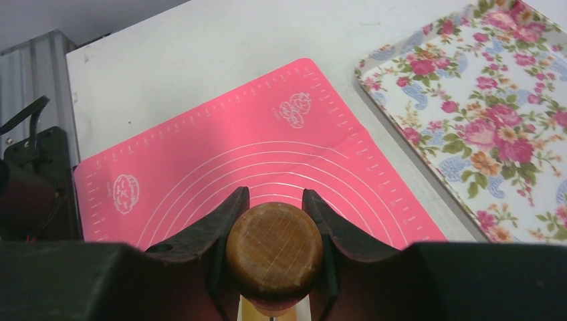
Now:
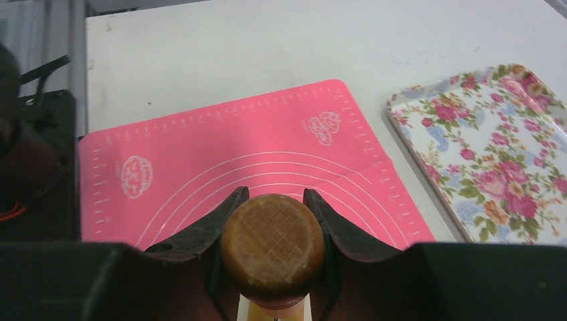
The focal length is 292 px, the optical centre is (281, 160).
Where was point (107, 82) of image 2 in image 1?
[91, 110]
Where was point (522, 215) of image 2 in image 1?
[516, 161]
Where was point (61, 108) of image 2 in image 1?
[53, 143]
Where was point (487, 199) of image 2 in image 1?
[474, 151]
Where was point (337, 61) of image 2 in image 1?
[303, 39]
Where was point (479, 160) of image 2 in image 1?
[463, 111]
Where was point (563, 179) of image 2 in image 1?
[564, 112]
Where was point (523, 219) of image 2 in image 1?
[518, 164]
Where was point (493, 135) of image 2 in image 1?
[478, 80]
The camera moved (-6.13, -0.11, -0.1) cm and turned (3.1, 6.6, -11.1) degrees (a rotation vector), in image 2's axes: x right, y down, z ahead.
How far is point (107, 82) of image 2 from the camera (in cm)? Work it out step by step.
Match in image 1: (91, 110)
Lens distortion: small
Without the rotation = (91, 110) rotated by (-3.1, -6.6, 11.1) degrees = (55, 81)
Parallax in x = 55 - 107 = -52 px
Pixels from centre = 55 - 281 = -226 px
Depth = (focal length * move right - pixels from centre * move ahead) / parallax = (292 * (-6.13) - (-226) * (-0.1)) / (-52) = (-1789.96 - 22.6) / (-52) = -1812.56 / (-52) = 34.9 cm
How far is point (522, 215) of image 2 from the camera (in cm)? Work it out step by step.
Match in image 1: (516, 161)
Lens distortion: small
Without the rotation = (516, 161) rotated by (-3.1, -6.6, 11.1) degrees = (461, 215)
Parallax in x = 461 - 522 = -61 px
Pixels from centre = 461 - 281 = 180 px
Depth = (focal length * move right - pixels from centre * move ahead) / parallax = (292 * (-6.13) - 180 * (-0.1)) / (-61) = (-1789.96 - (-18)) / (-61) = -1771.96 / (-61) = 29.0 cm
